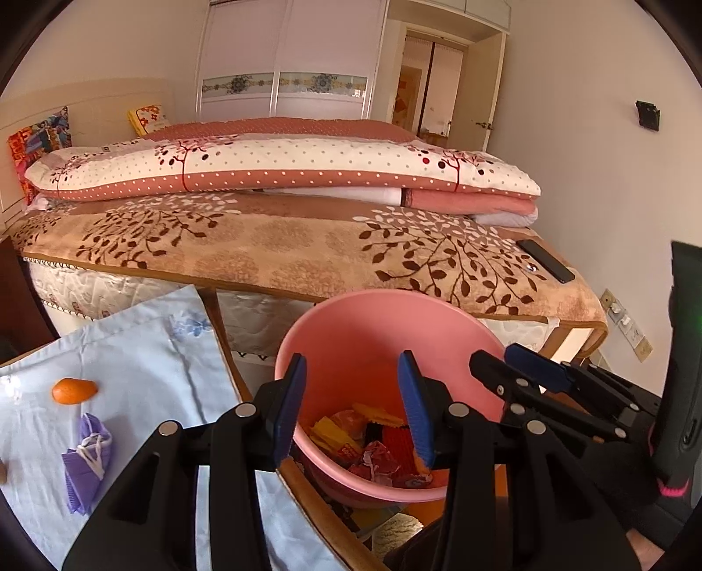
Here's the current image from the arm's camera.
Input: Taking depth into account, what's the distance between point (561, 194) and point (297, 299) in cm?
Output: A string stretched from point (561, 194) to point (297, 299) would measure 176.3 cm.
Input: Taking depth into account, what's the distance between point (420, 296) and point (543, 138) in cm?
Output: A string stretched from point (420, 296) to point (543, 138) would measure 195.8 cm.
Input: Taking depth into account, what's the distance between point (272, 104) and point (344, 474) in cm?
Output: A string stretched from point (272, 104) to point (344, 474) would measure 271.5 cm.
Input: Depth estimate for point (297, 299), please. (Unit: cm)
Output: Point (297, 299) has a depth from the camera of 38.5 cm.
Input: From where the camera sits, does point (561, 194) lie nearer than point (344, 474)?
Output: No.
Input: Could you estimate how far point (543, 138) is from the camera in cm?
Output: The camera is separated from point (543, 138) by 132.4 cm.
